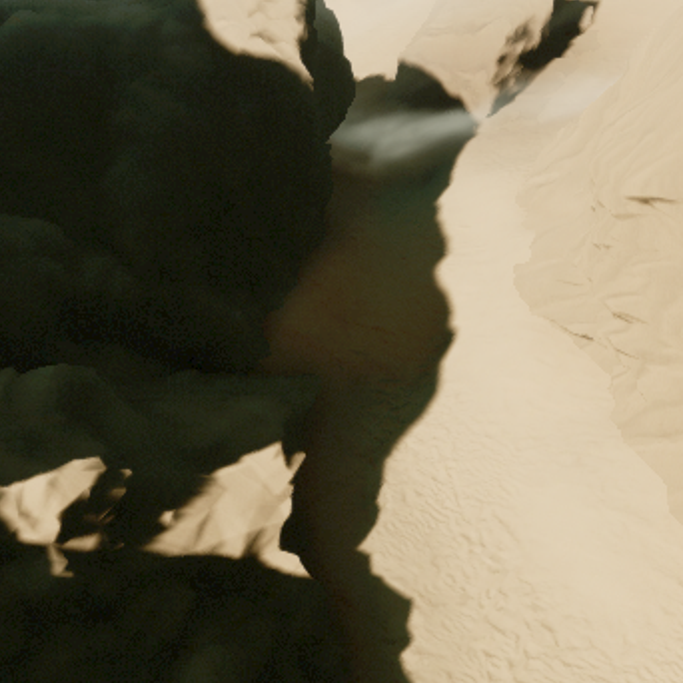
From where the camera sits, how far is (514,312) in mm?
22112

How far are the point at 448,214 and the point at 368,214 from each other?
3.92 m

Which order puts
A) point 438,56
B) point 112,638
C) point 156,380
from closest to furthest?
point 112,638 → point 156,380 → point 438,56

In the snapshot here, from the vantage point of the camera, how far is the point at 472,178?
29456 millimetres

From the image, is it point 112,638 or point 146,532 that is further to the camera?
point 146,532

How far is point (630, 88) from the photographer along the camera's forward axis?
20.7 meters

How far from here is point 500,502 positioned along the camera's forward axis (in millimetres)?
18169

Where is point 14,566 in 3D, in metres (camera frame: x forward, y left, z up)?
(12.45, 6.30, -4.40)

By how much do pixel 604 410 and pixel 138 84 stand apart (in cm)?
2076

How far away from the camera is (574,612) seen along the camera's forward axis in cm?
1504

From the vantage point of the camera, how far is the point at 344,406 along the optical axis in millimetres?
23005

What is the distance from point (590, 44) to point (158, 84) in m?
24.7

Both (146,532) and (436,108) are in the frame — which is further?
(436,108)

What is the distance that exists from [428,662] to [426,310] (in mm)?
13748

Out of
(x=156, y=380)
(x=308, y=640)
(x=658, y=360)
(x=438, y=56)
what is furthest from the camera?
(x=438, y=56)

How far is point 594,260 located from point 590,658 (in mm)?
10451

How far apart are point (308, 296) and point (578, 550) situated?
47.8 feet

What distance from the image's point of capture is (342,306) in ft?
85.7

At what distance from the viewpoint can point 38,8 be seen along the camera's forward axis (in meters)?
28.3

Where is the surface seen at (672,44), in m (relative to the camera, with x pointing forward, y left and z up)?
(17.43, -8.98, 7.95)

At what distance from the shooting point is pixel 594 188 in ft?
57.9

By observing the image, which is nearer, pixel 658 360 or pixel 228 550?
pixel 228 550

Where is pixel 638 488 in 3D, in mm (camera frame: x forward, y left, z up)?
(16076, -7766, -3870)
